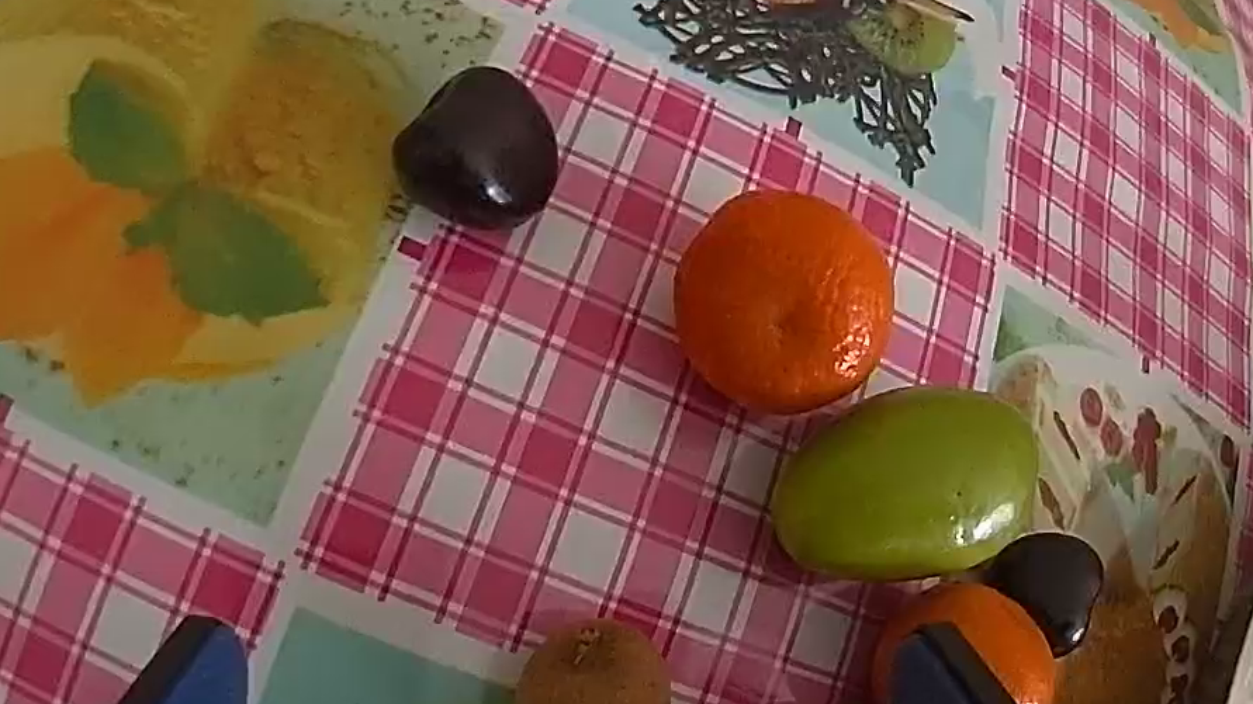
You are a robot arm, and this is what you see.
If the green mango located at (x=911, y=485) were nudged away from the picture's centre line, which way would it travel, left or right?
=> Right
Which object has less sideways clearance from the picture's left border, the brown kiwi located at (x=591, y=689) or the green mango?
=> The brown kiwi
With y pointing up, when moving the mouse from the green mango to the orange located at (x=778, y=288), is the vertical offset negative or positive?
=> Positive
If the items were numbered upward starting from the bottom of the picture, which of the brown kiwi or the orange located at (x=778, y=288) gets the smaller number?
=> The brown kiwi
Which way would a fan aimed from the dark cherry located at (x=474, y=155) at the orange located at (x=778, y=288) push the air, right or left as seen by the camera?
=> Right
In a Cartesian frame with y pointing up over the image, would subtracting the y of the green mango from the y of the dark cherry located at (x=474, y=155) give a positive or negative number?
=> Positive
